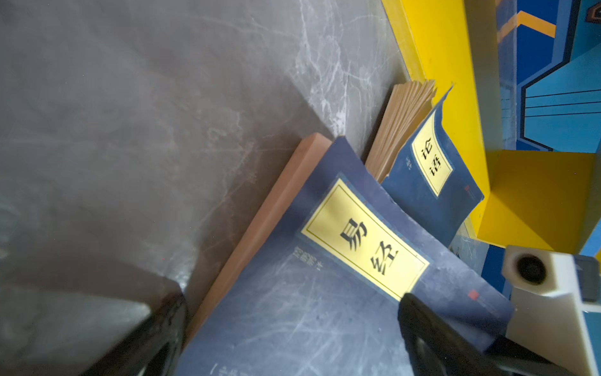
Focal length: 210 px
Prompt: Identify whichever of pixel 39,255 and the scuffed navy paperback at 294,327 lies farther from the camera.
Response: scuffed navy paperback at 294,327

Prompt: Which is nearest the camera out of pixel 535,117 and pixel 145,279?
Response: pixel 145,279

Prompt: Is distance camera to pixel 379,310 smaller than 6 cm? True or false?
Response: false

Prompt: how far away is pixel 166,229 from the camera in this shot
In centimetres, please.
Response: 8.7

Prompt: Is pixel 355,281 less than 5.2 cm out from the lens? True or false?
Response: false

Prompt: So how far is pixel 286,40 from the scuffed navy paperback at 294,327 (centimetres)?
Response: 13.6

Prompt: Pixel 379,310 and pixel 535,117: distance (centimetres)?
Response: 81.0

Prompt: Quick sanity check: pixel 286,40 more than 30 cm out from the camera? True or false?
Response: false

